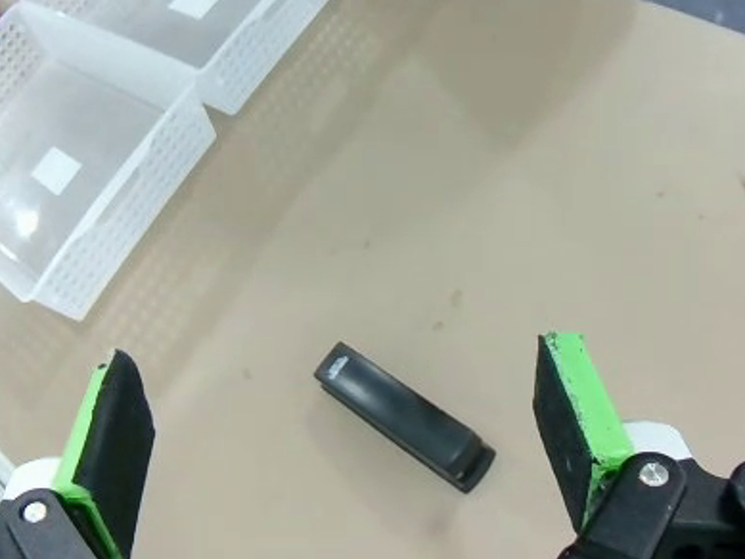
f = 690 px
| width of the stapler | 0.03m |
| the stapler max extent | 0.12m |
| the stapler depth from viewpoint | 0.39m |
